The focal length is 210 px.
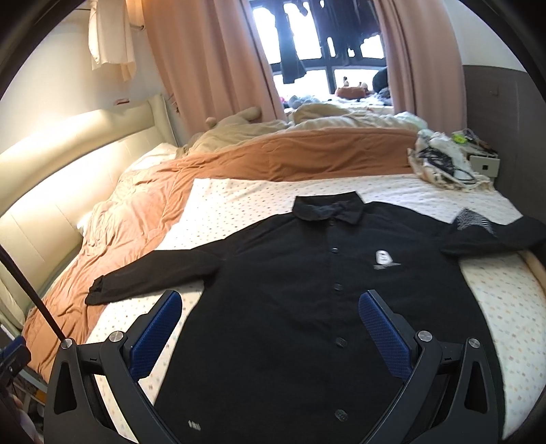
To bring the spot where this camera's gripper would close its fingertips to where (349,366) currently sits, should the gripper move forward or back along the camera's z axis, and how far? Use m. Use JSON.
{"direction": "forward", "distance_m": 0.087}

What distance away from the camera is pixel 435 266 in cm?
30.8

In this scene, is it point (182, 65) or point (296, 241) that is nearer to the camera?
point (296, 241)

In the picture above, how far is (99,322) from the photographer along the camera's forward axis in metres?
0.348

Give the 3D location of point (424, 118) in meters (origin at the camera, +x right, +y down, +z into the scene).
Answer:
(1.112, -0.828, 1.149)

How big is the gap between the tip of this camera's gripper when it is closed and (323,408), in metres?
0.174

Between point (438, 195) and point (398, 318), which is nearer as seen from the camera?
point (398, 318)

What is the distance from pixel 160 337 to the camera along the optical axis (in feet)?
0.276

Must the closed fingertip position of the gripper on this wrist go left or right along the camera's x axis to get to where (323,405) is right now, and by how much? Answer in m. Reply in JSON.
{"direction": "right", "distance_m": 0.055}

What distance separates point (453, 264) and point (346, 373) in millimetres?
282

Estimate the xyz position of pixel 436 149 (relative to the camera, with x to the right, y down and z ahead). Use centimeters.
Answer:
(65.0, -32.7, 64.0)

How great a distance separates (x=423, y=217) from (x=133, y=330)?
57.8 centimetres

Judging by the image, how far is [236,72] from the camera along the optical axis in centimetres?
125.9

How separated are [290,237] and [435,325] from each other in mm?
344

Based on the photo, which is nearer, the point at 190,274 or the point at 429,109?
the point at 190,274

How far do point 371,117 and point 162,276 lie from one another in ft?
3.400

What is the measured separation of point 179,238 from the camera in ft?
2.016

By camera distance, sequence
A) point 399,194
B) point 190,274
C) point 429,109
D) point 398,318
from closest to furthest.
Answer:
point 398,318 < point 190,274 < point 399,194 < point 429,109

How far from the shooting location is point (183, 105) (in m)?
1.456

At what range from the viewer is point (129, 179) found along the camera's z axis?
0.919m

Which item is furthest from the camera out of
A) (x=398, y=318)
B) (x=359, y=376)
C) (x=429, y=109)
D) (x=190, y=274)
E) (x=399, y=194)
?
(x=429, y=109)

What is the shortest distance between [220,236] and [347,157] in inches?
22.27

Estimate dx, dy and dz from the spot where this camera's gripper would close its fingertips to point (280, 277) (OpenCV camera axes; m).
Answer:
(0.013, 0.045, 0.258)

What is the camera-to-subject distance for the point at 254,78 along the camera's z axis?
1.249 metres

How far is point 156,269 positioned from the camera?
45.8 centimetres

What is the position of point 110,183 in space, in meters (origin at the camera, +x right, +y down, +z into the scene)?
(-0.892, -0.262, 0.942)

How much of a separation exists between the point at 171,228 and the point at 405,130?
40.93 inches
